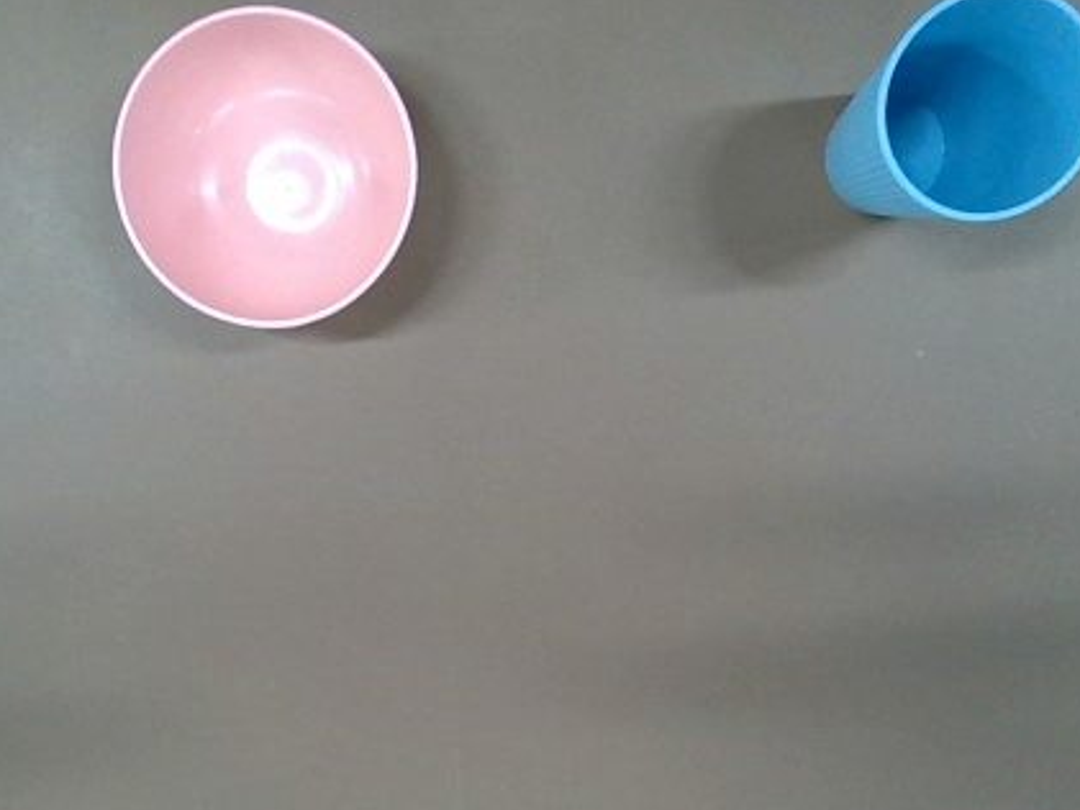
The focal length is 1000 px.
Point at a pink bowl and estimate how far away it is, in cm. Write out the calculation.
Pixel: (265, 144)
Edge pixels: (154, 55), (375, 276)
Apparent size = √((375 − 154)² + (276 − 55)²) = 313 px
Actual size ≈ 13.5 cm
Distance = focal length × actual size / apparent size = 1000 × 13.5 / 313 = 43.1 cm
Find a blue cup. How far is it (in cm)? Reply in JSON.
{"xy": [978, 124], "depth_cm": 43.2}
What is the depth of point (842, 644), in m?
0.513
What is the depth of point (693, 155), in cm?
47.2
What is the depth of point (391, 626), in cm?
52.5
